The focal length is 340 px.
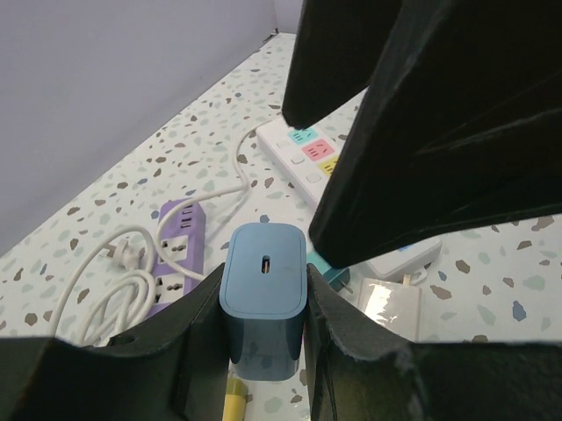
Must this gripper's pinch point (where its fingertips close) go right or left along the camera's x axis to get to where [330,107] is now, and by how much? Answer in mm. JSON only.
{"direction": "right", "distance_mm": 26}

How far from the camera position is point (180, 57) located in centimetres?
63.4

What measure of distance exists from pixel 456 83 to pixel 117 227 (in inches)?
19.15

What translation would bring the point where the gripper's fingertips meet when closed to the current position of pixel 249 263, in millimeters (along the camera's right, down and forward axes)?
(-4, -8, -34)

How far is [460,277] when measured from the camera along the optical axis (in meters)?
0.340

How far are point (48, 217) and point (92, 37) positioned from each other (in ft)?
0.906

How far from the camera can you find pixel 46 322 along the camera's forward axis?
0.384 metres

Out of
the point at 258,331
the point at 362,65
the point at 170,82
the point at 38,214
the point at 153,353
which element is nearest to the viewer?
the point at 153,353

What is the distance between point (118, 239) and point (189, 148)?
18.5 centimetres

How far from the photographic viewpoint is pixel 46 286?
418 mm

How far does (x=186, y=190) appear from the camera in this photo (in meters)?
0.489

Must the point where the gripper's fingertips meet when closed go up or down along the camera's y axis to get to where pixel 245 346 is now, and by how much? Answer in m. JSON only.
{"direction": "down", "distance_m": 0.018}

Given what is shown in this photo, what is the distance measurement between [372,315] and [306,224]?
12.91 inches

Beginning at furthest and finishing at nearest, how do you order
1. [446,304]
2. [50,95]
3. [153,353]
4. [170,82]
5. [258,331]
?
[170,82] → [50,95] → [446,304] → [258,331] → [153,353]

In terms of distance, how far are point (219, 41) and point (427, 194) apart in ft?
2.418

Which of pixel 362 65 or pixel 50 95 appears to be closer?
pixel 362 65

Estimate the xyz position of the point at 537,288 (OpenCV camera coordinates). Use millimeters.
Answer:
(238, 71, 320)

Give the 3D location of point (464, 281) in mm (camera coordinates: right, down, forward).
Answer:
(176, 68, 337)

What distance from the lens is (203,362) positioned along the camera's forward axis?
3.52 inches

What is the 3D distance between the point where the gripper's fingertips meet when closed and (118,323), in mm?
224

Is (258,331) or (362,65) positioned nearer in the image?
(258,331)

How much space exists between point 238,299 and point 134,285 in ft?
0.940

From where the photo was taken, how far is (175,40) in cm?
61.2

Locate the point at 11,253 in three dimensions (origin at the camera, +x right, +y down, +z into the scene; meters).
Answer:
(-0.378, 0.055, 0.465)

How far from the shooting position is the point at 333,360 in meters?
0.072

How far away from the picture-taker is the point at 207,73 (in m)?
0.698

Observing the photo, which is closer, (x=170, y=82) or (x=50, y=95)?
(x=50, y=95)
